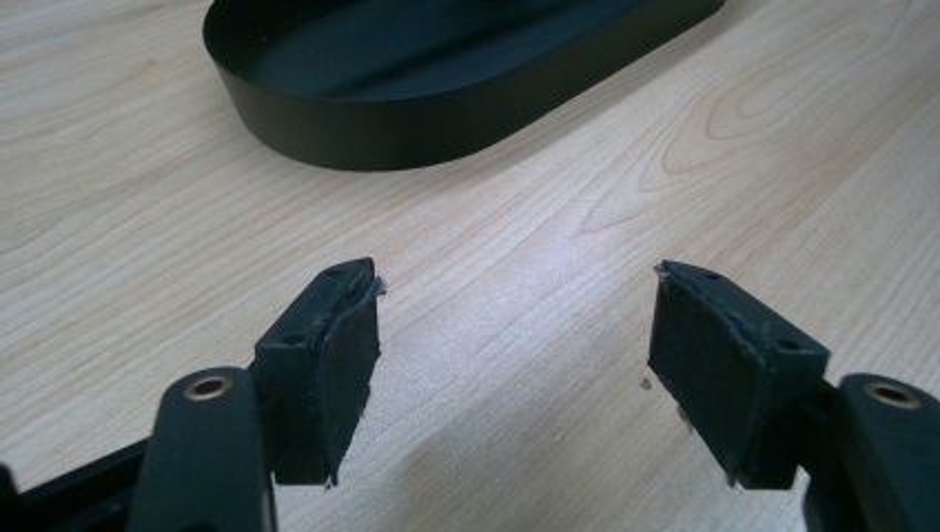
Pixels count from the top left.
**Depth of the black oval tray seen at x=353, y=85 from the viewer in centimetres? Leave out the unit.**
21.8

